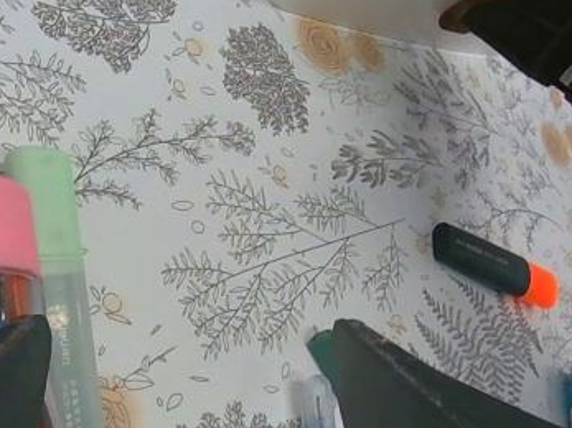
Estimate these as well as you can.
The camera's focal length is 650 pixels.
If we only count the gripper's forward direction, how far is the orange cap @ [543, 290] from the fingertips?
159 millimeters

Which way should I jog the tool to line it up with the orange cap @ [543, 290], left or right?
right

